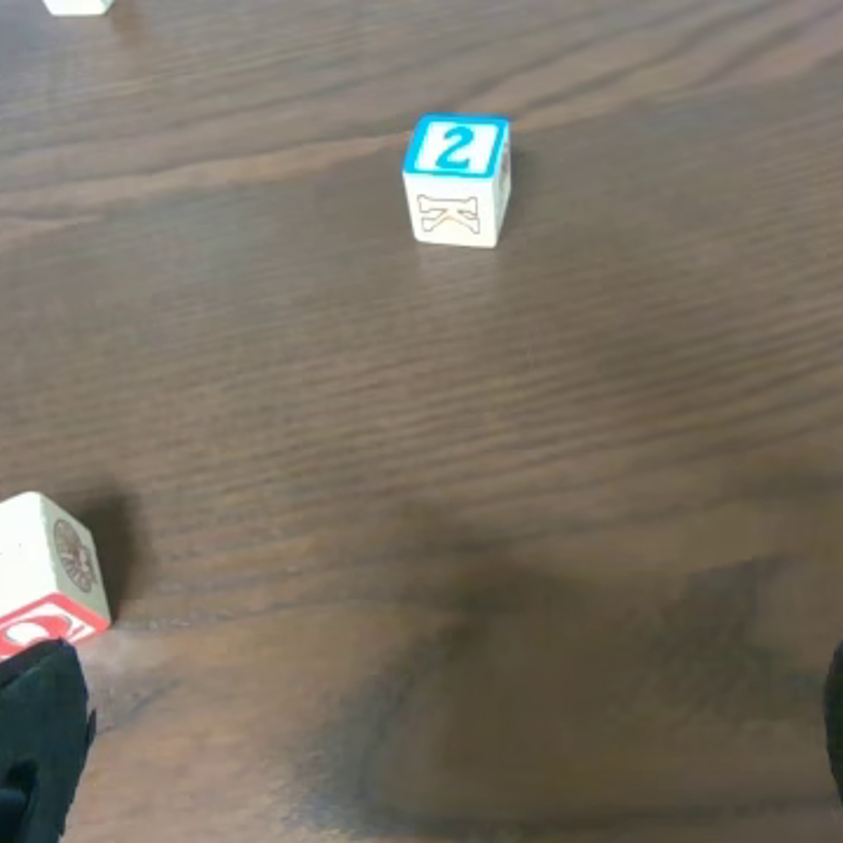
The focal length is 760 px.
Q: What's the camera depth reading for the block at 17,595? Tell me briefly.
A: It's roughly 17.8 centimeters from the lens.
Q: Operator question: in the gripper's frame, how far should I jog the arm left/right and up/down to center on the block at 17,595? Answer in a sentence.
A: The gripper should go 10.1 centimeters to the left and 4.1 centimeters down.
